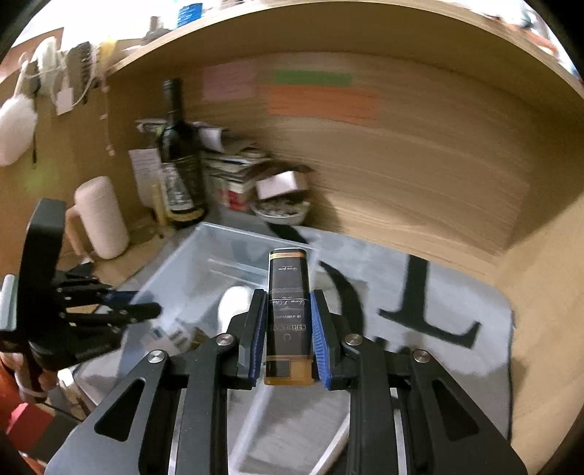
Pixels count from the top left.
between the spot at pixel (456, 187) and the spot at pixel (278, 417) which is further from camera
The spot at pixel (456, 187)

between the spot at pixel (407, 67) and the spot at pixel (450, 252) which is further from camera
The spot at pixel (450, 252)

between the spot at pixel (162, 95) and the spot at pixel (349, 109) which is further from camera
The spot at pixel (162, 95)

